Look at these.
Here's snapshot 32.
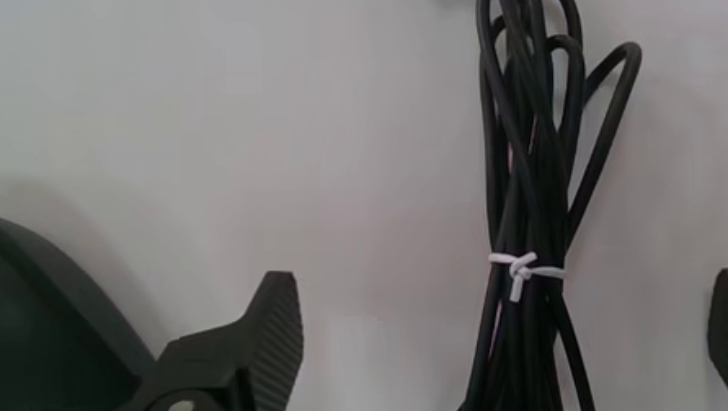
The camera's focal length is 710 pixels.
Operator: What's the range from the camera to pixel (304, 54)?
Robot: 185 mm
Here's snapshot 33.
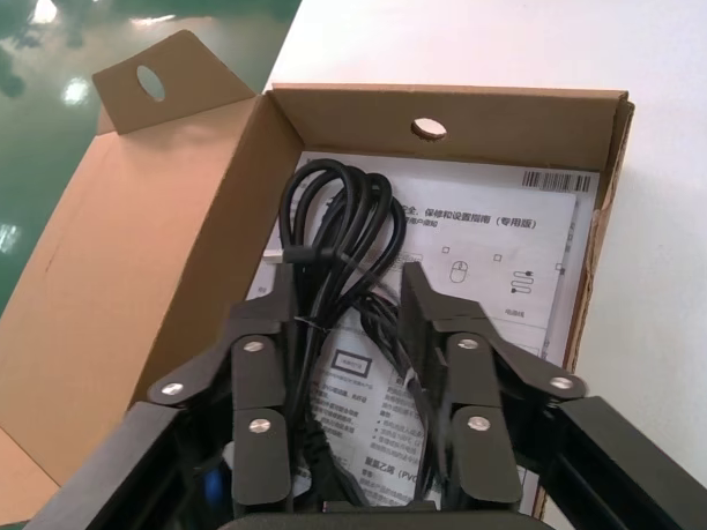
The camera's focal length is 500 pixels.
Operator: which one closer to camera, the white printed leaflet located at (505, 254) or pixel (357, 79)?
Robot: the white printed leaflet located at (505, 254)
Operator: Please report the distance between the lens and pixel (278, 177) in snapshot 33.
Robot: 311 mm
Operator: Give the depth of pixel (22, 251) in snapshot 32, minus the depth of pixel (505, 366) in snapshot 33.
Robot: 79 mm
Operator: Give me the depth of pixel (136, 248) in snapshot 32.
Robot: 201 mm
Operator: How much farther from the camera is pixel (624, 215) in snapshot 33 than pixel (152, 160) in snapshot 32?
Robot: 46 mm
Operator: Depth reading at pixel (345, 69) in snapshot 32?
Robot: 182 mm
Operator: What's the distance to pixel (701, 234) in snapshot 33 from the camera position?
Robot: 232 mm
